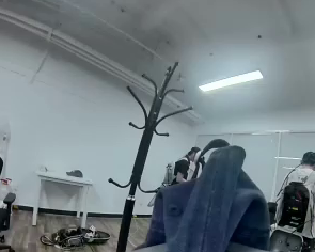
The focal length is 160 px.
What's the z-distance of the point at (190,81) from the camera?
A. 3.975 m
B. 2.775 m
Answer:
A
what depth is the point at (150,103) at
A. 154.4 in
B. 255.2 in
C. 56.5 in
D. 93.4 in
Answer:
A
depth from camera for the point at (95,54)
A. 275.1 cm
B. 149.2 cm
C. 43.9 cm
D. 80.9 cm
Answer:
A
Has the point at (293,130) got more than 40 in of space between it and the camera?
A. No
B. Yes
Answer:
B
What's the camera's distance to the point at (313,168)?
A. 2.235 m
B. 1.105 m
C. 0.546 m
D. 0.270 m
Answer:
B
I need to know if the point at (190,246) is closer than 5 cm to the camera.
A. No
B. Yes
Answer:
A
